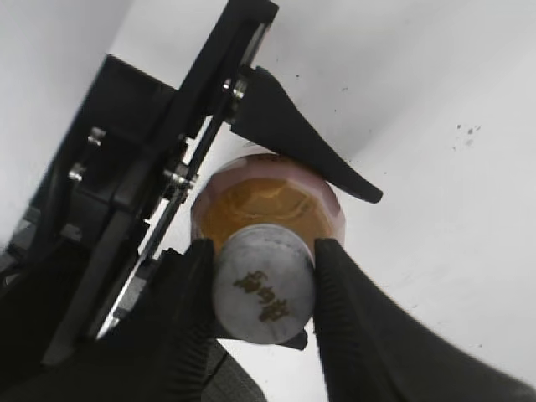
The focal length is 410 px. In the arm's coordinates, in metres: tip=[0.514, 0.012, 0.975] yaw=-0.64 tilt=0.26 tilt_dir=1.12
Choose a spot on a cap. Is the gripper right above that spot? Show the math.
Cap: pixel (264, 290)
Spot straight below the gripper: (266, 271)
Gap right in the picture: about 0.000 m
Gap up in the picture: about 0.001 m
Picture right, in the arm's axes = (cos(yaw), sin(yaw)) = (cos(-0.64), sin(-0.64)) = (0.802, -0.597)
Picture up, in the arm's axes = (-sin(yaw), cos(yaw)) = (0.597, 0.802)
Move = gap right * picture right + gap up * picture up = 0.000 * (0.802, -0.597) + 0.001 * (0.597, 0.802) = (0.001, 0.001) m
New position = tip + move = (0.514, 0.012) + (0.001, 0.001) = (0.515, 0.013) m
Length of the move = sqrt(0.001^2 + 0.001^2) = 0.001 m
Lined up (within 0.02 m)? 0.001 < 0.02, so yes
